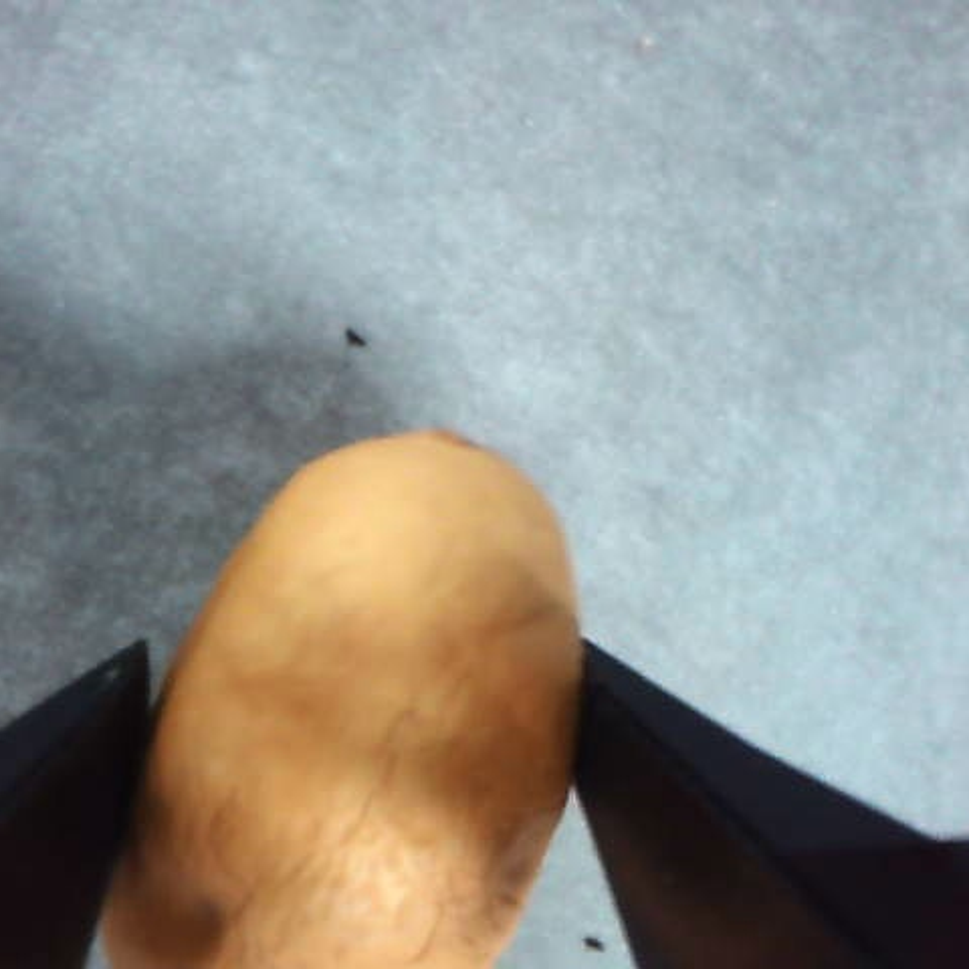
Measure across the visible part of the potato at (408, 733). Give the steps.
Real span ≈ 4.9 cm
Edges: (169, 670), (567, 775)
Span in pixels = √((567 − 169)² + (775 − 670)²) = 412 px
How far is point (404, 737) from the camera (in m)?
0.10
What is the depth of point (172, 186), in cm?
14.7
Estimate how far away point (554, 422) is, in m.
0.16
